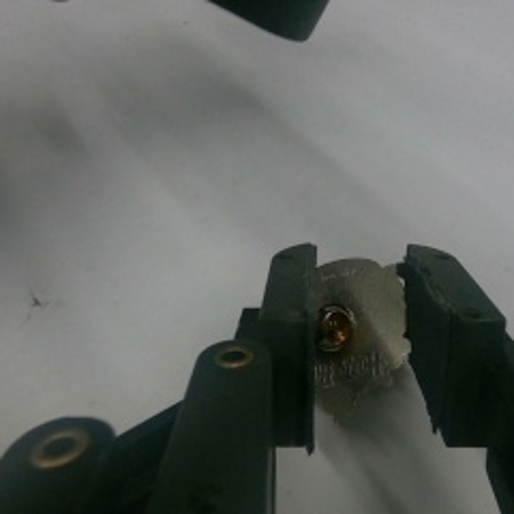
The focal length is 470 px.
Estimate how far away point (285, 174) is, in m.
0.15
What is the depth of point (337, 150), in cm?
15.8
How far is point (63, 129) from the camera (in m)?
0.18
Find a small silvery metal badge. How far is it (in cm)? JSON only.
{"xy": [358, 322], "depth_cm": 9.2}
